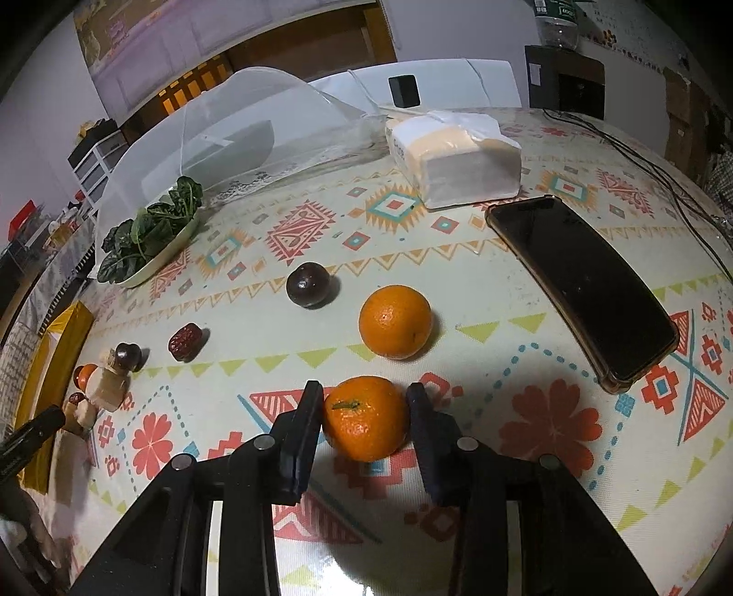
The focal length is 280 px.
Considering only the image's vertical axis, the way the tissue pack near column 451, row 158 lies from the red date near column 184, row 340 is up.
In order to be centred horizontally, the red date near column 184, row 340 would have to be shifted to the right.
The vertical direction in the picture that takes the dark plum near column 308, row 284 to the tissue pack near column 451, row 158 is up.
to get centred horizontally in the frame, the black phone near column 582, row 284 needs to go left.
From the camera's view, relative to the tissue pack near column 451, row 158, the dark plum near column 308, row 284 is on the left.
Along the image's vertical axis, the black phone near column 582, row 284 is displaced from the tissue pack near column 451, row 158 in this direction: down.
